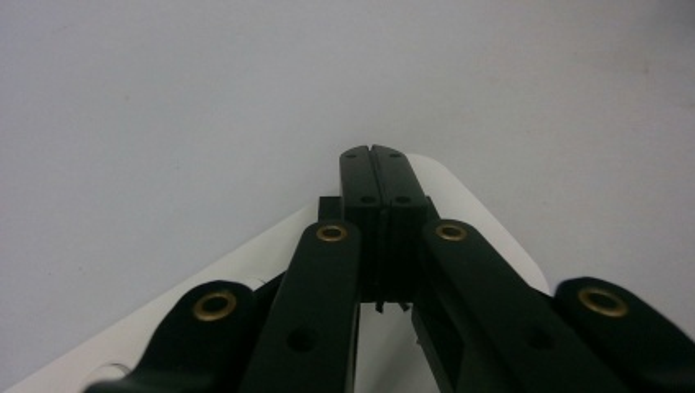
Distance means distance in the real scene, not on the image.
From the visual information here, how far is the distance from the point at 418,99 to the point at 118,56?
16.8cm

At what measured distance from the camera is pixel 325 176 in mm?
150

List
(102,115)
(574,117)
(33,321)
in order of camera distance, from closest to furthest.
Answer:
(33,321) < (574,117) < (102,115)

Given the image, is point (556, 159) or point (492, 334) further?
point (556, 159)

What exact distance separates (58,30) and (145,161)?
0.429 feet

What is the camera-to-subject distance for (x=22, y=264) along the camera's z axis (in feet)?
0.468

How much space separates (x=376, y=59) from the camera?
0.178 meters

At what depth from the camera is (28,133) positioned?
176mm

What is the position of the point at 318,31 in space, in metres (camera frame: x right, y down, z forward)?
(-0.015, -0.089, 0.191)

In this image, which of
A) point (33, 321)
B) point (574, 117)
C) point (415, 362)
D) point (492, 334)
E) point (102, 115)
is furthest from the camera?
point (102, 115)

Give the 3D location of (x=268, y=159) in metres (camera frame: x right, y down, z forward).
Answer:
(-0.034, -0.016, 0.156)

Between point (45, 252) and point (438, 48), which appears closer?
point (45, 252)

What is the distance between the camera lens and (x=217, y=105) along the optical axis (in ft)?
0.567

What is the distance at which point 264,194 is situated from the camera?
0.148 meters

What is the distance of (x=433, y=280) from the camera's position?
0.070 meters

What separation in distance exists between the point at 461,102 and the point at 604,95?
0.062 metres

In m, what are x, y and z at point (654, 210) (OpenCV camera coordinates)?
(0.115, 0.005, 0.131)

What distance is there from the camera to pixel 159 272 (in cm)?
13.6

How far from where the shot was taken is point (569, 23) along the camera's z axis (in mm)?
178

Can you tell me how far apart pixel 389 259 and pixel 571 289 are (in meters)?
0.038

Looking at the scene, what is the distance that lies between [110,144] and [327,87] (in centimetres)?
10.7
